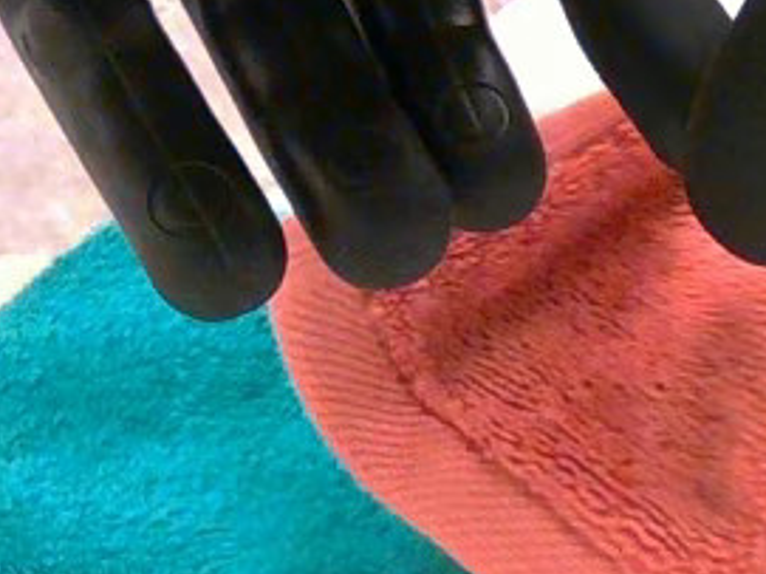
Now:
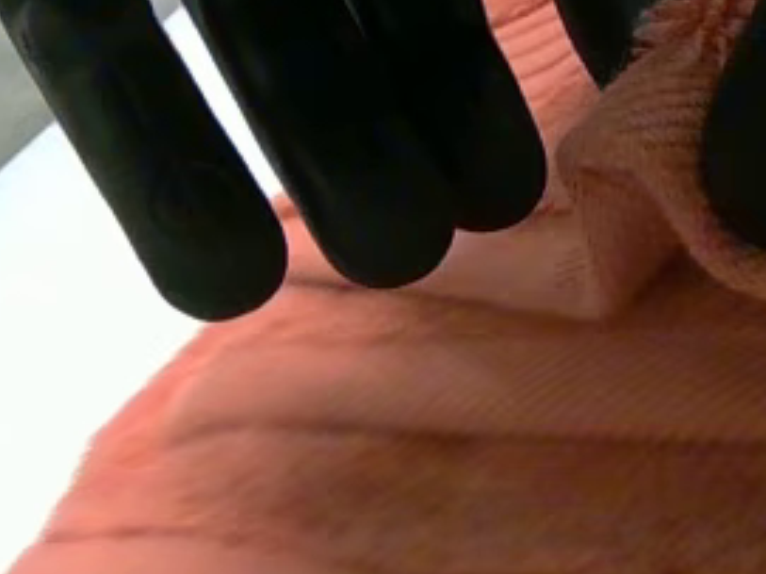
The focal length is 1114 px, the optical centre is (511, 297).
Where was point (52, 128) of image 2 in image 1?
out of view
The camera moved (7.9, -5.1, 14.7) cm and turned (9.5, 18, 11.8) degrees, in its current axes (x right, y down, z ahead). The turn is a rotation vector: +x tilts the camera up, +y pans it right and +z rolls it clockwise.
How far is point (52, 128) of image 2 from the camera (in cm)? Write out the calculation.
Match in image 1: out of view, so can't triangulate
Estimated depth ~ 61.5 cm
